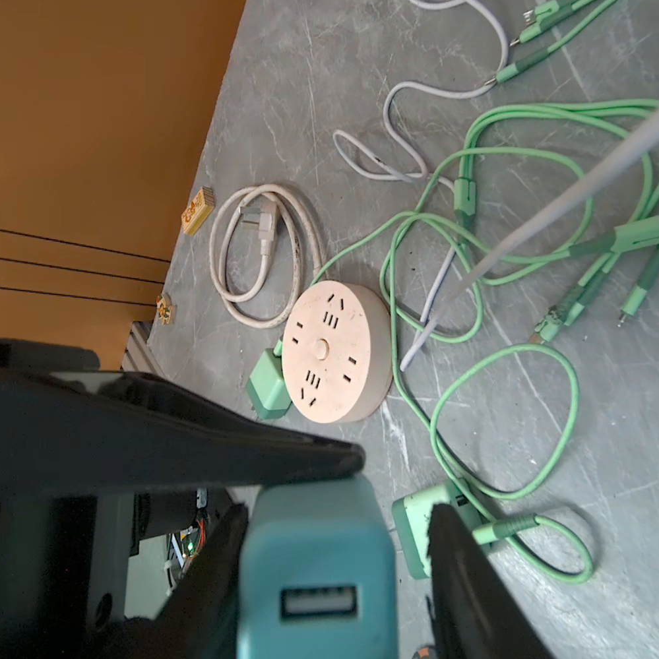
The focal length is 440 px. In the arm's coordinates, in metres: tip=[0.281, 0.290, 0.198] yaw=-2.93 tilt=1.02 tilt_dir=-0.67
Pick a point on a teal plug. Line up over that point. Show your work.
Teal plug: at (311, 528)
Where the gripper would land: (610, 457)
Offset right in the image ≈ 0.013 m (measured in the arm's xy plane; from this camera angle, the point appears left of the landing spot)
Offset up in the image ≈ 0.005 m (measured in the arm's xy plane; from this camera angle, the point appears below the landing spot)
Image right, in the arm's axes = (cos(yaw), sin(yaw)) = (cos(-2.93), sin(-2.93)) = (-0.978, -0.210)
Image up, in the arm's axes = (-sin(yaw), cos(yaw)) = (0.210, -0.978)
Move = offset right × image right + offset up × image up = 0.013 × (-0.978, -0.210) + 0.005 × (0.210, -0.978) = (-0.012, -0.008) m
Target = tip + move = (0.281, 0.290) + (-0.012, -0.008) = (0.269, 0.282) m
Length of the move = √((-0.012)² + (-0.008)²) = 0.014 m
Already lined up (within 0.02 m)? 0.014 < 0.02, so yes
